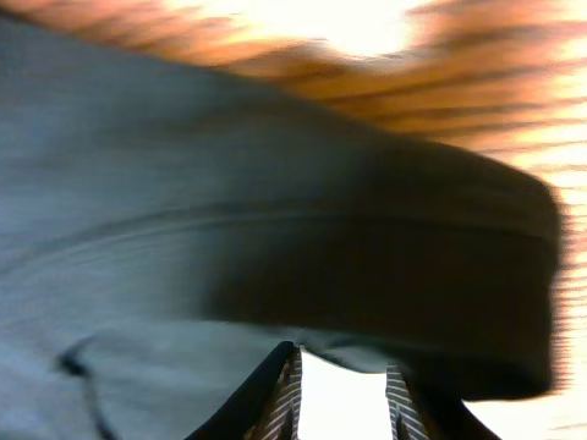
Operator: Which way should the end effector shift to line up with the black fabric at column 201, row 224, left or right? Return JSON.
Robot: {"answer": "left"}
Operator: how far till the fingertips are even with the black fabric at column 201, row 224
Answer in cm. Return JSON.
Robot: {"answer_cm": 3.6}
